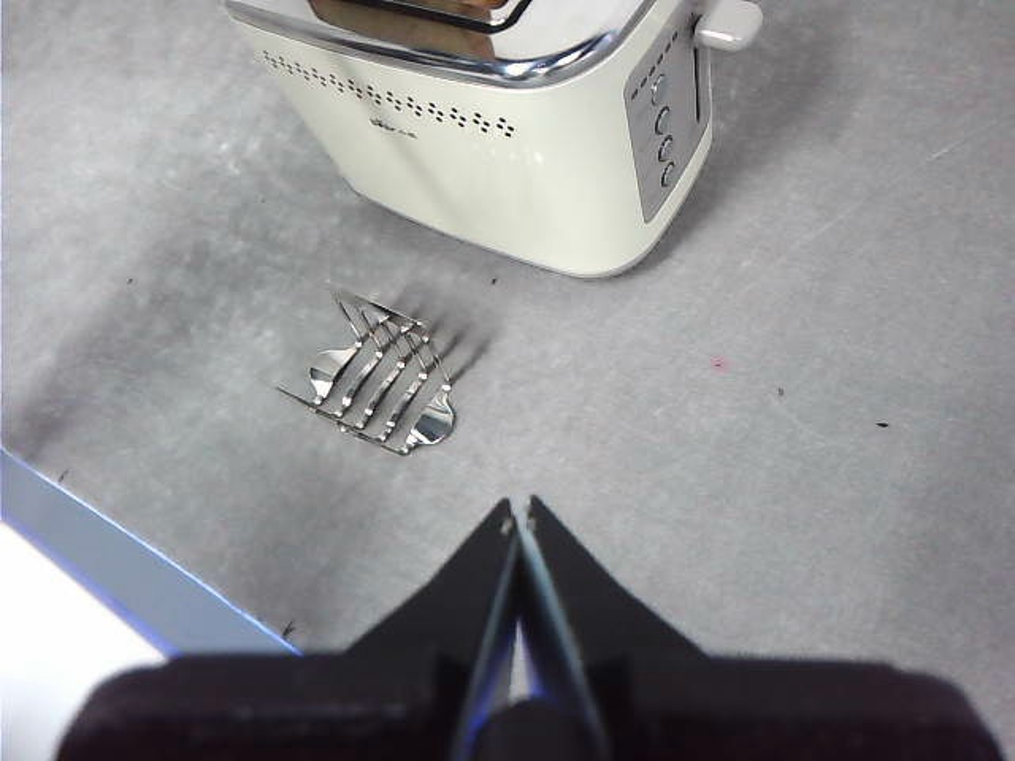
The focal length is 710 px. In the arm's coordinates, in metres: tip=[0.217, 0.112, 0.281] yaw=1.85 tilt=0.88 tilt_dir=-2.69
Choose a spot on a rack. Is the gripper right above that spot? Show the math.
Rack: pixel (379, 389)
Spot straight below the gripper: (628, 692)
Offset right in the image ≈ -0.147 m
Offset up in the image ≈ 0.180 m
Image right, in the arm's axes = (cos(yaw), sin(yaw)) = (cos(1.85), sin(1.85)) = (-0.276, 0.961)
Image up, in the arm's axes = (-sin(yaw), cos(yaw)) = (-0.961, -0.276)
Move = offset right × image right + offset up × image up = -0.147 × (-0.276, 0.961) + 0.180 × (-0.961, -0.276) = (-0.132, -0.191) m
New position = tip + move = (0.217, 0.112) + (-0.132, -0.191) = (0.085, -0.079) m
Length of the move = √((-0.132)² + (-0.191)²) = 0.232 m
Lined up (within 0.02 m)? 0.232 ≥ 0.02, so no
